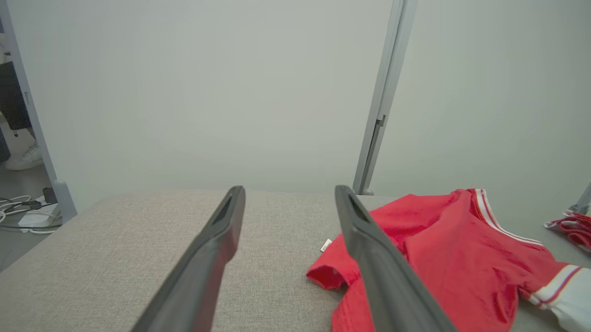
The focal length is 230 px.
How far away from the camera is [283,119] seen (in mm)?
679

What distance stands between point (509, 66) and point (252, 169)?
87.1 centimetres

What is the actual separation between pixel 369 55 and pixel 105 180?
2.909 feet

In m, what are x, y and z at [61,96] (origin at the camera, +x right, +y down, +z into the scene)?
(-0.644, -0.182, 0.589)

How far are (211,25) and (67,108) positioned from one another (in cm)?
46.9

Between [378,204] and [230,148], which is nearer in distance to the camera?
[378,204]

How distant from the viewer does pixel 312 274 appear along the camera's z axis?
250 millimetres

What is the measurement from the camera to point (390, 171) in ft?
2.602

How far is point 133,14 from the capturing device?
53.6 cm

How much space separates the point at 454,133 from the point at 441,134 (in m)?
0.045

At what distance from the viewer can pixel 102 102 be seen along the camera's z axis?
1.993 feet

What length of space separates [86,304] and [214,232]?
0.847 feet

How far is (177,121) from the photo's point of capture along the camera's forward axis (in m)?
0.651

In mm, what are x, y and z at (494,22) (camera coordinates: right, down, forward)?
(582, -410, 626)

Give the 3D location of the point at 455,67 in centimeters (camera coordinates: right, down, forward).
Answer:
(48.4, -28.9, 67.2)

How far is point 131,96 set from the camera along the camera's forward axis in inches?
24.06

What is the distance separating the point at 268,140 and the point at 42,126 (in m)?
0.656

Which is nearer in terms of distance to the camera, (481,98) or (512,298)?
(512,298)

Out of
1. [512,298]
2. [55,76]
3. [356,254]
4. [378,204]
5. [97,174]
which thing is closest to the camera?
[356,254]

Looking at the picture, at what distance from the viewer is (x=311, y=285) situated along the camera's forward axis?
253 millimetres

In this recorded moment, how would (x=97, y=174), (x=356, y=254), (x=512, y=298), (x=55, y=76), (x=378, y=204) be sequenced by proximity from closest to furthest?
(x=356, y=254), (x=512, y=298), (x=378, y=204), (x=55, y=76), (x=97, y=174)

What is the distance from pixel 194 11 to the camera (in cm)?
55.0

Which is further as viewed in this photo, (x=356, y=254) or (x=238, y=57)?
(x=238, y=57)
